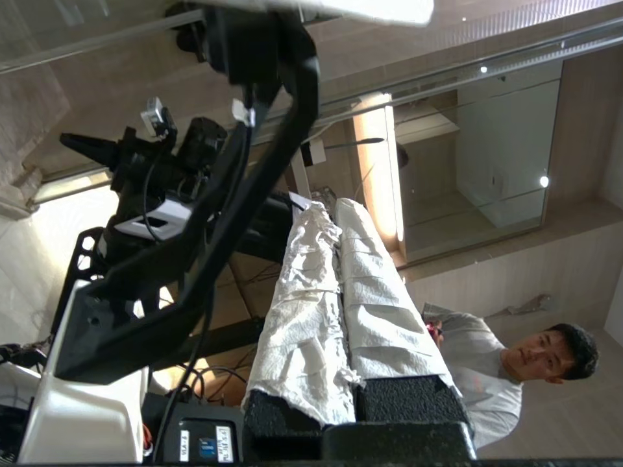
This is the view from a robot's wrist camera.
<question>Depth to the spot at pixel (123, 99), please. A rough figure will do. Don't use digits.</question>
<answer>one hundred thirty-five centimetres</answer>
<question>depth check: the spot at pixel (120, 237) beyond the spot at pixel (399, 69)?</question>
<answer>no</answer>
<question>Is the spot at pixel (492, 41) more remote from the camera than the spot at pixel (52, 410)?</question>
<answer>yes</answer>
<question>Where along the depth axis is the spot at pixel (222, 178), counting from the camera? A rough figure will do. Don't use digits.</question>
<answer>twenty-nine centimetres</answer>
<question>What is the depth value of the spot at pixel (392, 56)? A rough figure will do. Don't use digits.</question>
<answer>one hundred fifteen centimetres</answer>
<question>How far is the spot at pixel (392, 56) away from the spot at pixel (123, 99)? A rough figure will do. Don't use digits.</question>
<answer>eighty-five centimetres</answer>
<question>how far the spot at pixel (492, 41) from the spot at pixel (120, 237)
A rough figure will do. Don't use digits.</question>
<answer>one hundred six centimetres</answer>
